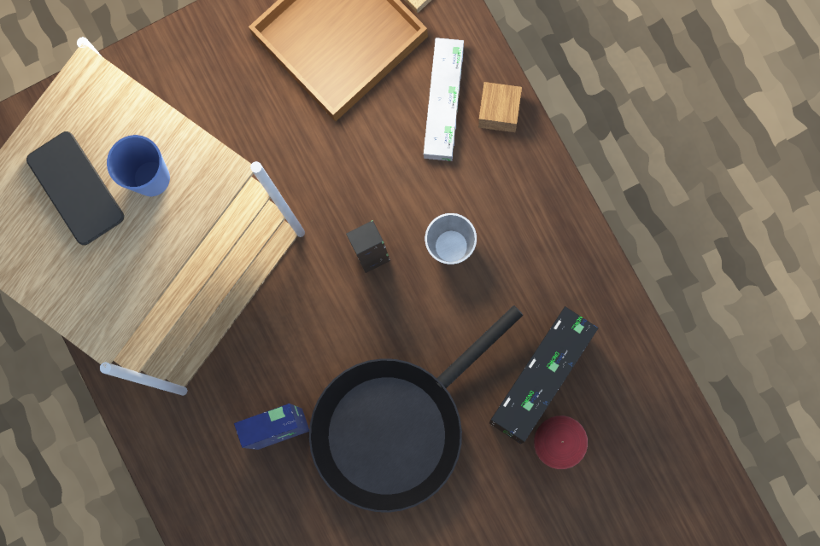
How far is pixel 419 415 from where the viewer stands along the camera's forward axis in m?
2.372

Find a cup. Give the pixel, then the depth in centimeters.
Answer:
(450,238), 240.9 centimeters

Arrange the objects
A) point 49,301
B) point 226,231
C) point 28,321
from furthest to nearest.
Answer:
point 28,321 → point 226,231 → point 49,301

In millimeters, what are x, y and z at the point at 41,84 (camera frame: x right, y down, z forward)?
(-613, -314, 2473)

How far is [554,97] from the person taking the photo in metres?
3.215

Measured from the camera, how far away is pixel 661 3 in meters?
3.235

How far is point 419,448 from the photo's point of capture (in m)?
2.365

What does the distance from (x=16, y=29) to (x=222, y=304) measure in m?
1.200

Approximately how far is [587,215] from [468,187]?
19.8 cm

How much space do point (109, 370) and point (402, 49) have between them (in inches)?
31.83

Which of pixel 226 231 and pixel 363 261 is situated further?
pixel 363 261

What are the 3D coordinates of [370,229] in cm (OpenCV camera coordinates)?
(-5.9, -6.5, 221.4)

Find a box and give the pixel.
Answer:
(543, 375)

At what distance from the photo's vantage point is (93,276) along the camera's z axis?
1896 millimetres

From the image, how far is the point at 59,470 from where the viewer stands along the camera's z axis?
3146 mm

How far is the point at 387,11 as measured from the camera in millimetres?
2465

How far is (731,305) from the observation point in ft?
10.304

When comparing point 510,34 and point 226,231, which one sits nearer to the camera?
point 226,231

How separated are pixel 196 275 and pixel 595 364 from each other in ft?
2.247
